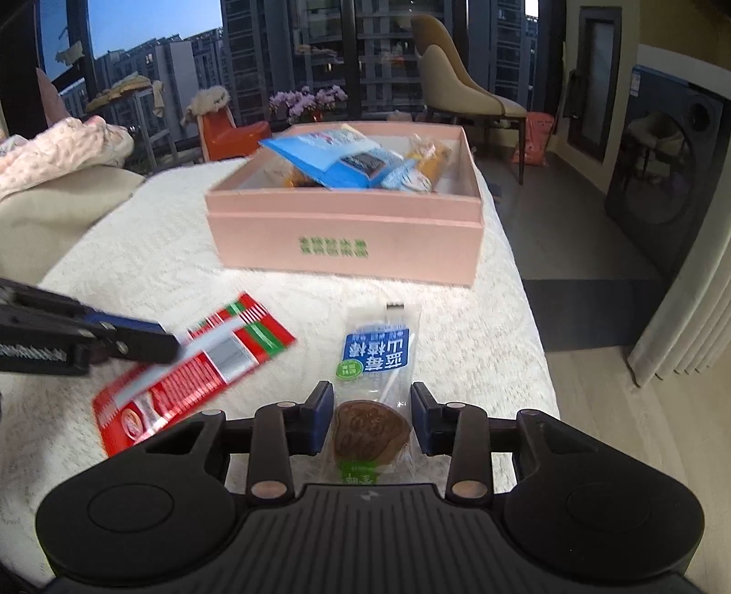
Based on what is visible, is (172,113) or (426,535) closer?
(426,535)

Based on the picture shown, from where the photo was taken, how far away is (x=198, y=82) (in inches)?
78.10

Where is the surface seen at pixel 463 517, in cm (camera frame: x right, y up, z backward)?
(1.6, -3.5, -4.9)

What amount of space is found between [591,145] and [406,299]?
2097 mm

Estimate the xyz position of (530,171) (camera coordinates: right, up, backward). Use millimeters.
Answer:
(998, 845, -1793)

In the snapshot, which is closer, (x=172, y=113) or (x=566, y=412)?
(x=566, y=412)

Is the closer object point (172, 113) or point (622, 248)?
point (622, 248)

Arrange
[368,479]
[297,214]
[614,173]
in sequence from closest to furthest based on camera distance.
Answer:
[368,479], [297,214], [614,173]

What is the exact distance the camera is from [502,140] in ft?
6.369

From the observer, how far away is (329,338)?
21.1 cm

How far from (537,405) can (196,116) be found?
1984mm

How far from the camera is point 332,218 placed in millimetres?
222

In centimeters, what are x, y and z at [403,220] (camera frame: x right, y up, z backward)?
(2.4, 5.8, -21.5)

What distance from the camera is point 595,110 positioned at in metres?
1.403

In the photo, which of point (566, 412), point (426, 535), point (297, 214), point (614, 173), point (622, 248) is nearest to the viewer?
point (426, 535)

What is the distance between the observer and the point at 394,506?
0.052 meters

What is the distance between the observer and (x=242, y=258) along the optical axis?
25.9 centimetres

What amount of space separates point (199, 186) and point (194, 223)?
12.4 cm

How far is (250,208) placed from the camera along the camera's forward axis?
0.229 meters

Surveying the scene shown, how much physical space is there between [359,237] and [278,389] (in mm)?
113

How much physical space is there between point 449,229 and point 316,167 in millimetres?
109

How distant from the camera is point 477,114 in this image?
143.9 centimetres

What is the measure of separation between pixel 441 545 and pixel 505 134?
7.843 feet
